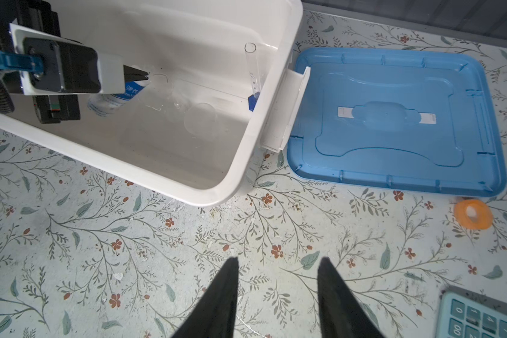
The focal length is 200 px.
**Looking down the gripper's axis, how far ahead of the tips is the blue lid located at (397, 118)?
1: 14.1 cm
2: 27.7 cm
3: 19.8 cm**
2

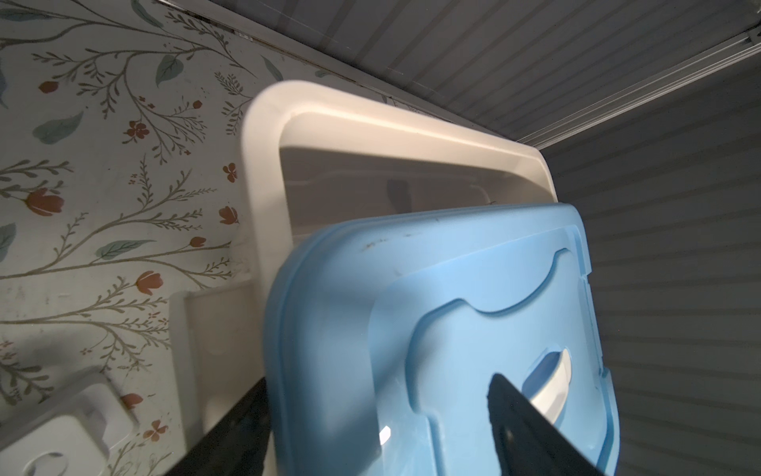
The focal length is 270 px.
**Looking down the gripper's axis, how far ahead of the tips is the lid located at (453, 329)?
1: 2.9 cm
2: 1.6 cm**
1

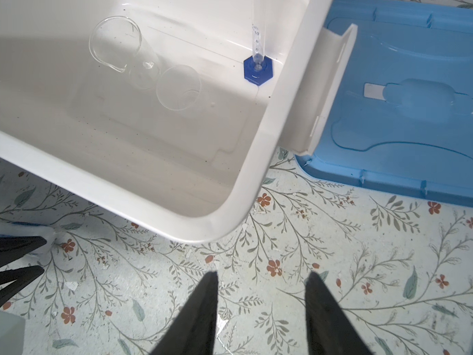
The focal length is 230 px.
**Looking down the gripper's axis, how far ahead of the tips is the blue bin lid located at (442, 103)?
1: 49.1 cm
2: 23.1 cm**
2

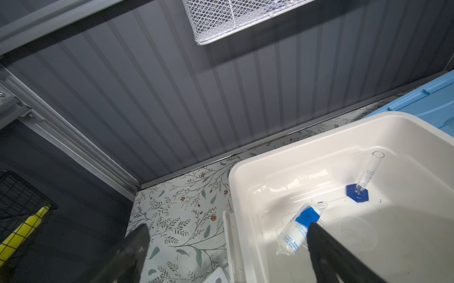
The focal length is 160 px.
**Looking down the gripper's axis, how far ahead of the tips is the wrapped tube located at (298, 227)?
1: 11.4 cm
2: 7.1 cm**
1

